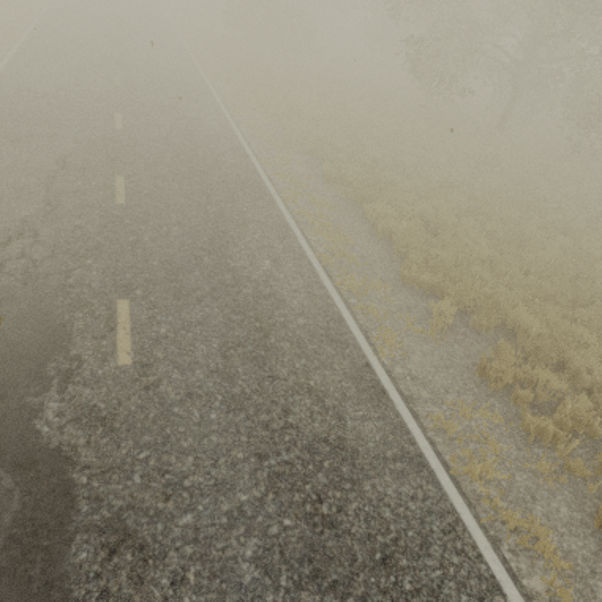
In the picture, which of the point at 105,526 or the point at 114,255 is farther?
the point at 114,255

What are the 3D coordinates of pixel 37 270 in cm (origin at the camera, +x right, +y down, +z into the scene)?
(-410, -50, 840)

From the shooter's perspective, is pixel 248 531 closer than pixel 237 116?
Yes

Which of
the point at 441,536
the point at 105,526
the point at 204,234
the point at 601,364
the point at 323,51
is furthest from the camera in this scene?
the point at 323,51

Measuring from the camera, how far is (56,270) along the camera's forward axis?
8477mm

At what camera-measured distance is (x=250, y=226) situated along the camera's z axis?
1110cm

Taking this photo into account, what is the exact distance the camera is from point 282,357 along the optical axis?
7.64 meters

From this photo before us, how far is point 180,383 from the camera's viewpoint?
22.5 feet

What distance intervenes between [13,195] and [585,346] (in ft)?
38.8

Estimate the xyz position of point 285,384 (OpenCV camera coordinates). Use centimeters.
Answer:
(-18, 115, 717)

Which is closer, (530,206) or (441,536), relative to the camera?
(441,536)

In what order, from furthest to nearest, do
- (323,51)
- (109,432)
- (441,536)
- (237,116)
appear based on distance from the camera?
1. (323,51)
2. (237,116)
3. (109,432)
4. (441,536)

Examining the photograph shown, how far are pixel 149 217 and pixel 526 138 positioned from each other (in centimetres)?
2266

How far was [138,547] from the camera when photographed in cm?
501

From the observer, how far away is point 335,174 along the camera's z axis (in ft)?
48.7

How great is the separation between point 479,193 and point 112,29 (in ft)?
74.8

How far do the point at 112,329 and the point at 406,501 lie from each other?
15.2 ft

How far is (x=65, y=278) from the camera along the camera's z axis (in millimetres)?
8337

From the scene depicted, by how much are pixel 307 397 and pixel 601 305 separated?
8.25 metres

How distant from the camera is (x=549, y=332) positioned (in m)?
9.21

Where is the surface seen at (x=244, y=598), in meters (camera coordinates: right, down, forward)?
(-0.48, 2.66, 4.77)

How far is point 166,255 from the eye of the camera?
9425 mm
